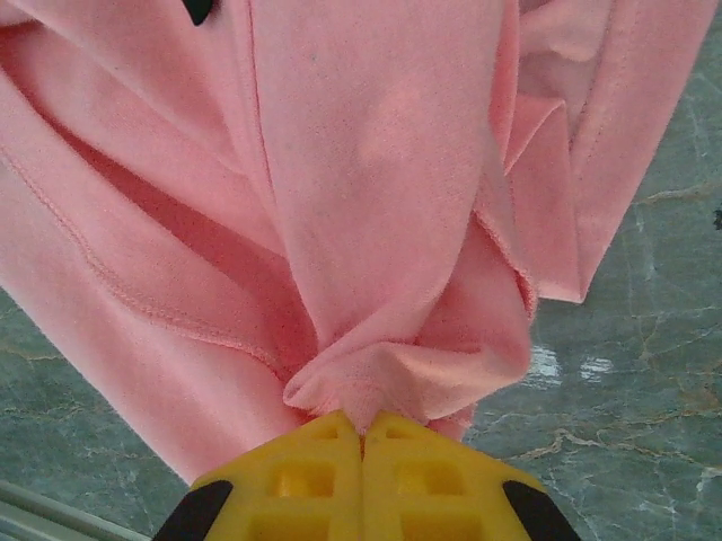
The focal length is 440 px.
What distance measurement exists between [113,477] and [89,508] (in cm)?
4.3

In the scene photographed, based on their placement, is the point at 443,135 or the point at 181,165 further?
the point at 181,165

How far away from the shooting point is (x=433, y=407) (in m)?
0.11

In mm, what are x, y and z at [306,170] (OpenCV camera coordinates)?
(-14, -23, 105)

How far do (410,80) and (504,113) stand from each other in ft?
0.12

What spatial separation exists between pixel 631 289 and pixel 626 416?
0.05m

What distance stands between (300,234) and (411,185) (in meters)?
0.03

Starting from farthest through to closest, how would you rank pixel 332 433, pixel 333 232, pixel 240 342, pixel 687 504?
1. pixel 687 504
2. pixel 240 342
3. pixel 333 232
4. pixel 332 433

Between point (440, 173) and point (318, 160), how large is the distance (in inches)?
1.12

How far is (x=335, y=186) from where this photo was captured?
10.4cm

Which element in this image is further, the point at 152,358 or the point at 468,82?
the point at 152,358

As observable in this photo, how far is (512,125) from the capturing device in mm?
126

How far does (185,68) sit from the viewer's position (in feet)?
0.44

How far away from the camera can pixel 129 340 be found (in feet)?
0.47

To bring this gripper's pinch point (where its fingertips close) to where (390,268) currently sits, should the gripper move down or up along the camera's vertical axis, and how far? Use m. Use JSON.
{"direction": "up", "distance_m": 0.035}

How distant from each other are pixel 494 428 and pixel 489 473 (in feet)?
0.38

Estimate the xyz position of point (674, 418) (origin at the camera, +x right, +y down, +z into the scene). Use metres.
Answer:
(0.105, 0.052, 0.149)

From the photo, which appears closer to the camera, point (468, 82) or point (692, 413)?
point (468, 82)

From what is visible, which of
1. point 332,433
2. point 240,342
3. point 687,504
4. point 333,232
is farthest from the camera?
point 687,504

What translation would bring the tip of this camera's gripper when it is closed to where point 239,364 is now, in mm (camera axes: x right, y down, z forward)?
(-37, -7, 35)

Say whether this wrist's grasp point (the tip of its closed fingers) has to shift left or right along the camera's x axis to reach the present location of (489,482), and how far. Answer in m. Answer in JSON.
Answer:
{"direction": "right", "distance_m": 0.017}

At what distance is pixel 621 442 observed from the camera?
157 mm

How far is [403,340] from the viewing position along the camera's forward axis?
0.10 meters

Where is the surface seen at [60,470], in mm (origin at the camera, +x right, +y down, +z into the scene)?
(-194, 130, 278)

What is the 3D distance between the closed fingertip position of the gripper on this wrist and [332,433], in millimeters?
15

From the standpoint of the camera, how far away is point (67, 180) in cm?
14.2

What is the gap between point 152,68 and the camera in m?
0.14
